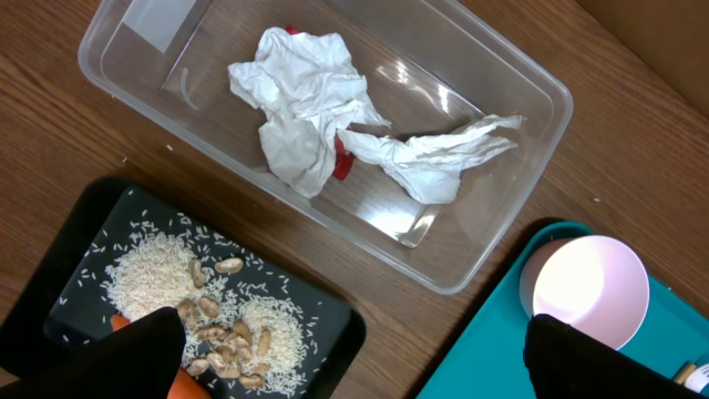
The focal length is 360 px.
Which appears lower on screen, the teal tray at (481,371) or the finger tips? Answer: In the shot, the teal tray at (481,371) appears lower than the finger tips.
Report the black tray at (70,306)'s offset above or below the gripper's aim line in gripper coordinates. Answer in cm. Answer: Move 16.0 cm down.
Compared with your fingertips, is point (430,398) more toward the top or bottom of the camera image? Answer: Point (430,398) is closer to the bottom edge than the fingertips.
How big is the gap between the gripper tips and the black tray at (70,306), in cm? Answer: Something like 35.8 cm.
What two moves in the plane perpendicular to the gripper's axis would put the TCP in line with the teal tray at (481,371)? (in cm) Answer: You'd move 13.5 cm to the right and 26.3 cm down.
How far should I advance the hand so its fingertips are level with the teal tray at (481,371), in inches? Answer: 7.7 in ahead.
